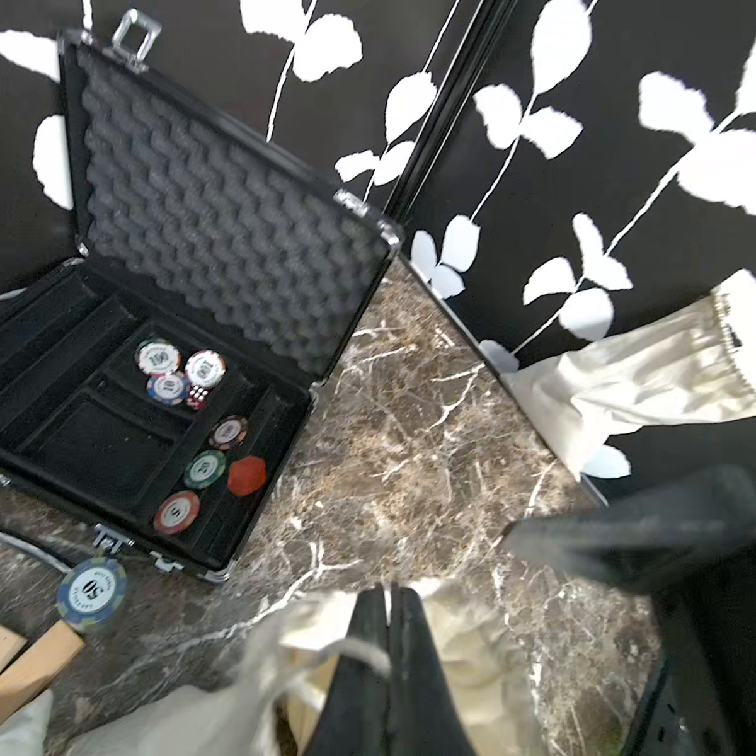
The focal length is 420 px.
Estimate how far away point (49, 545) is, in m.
0.34
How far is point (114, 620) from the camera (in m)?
0.34
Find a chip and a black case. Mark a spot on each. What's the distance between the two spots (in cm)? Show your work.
Chip: at (179, 510), depth ≈ 37.7 cm
Black case: at (233, 258), depth ≈ 42.2 cm
Difference in the image plane ≈ 22.3 cm
Depth difference = 42.2 − 37.7 = 4.5 cm
Distance = √(difference in the image plane² + depth difference²) = √(22.3² + 4.5²) = 22.7 cm
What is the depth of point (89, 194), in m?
0.42
